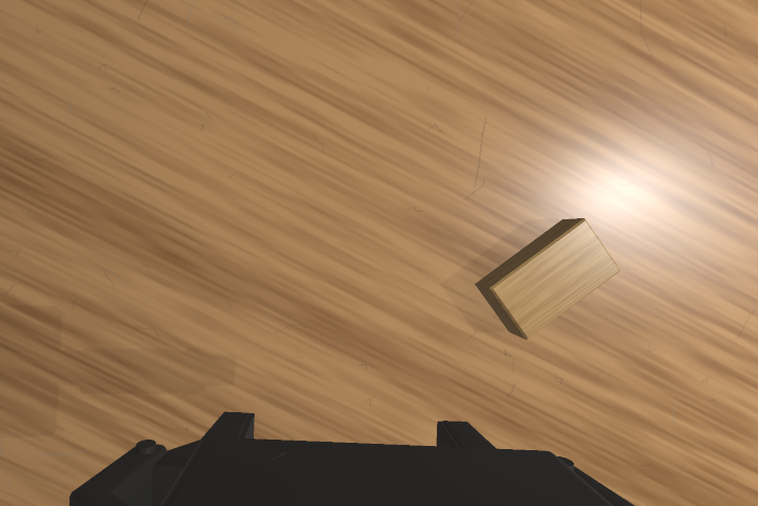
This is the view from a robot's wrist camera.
L/R offset from the fingertips to the block (m; count right as positive) = +0.098
L/R offset from the fingertips to the spot at pixel 141,345 (m; use signs: + is right) = -0.096
L/R offset from the fingertips to the spot at pixel 358,154 (m; use signs: + is right) = +0.011
L/R offset from the fingertips to the spot at pixel 195,295 (m; count right as positive) = -0.070
forward distance from the jaw tips along the gripper's axis to the spot at pixel 141,345 (m) = 0.077
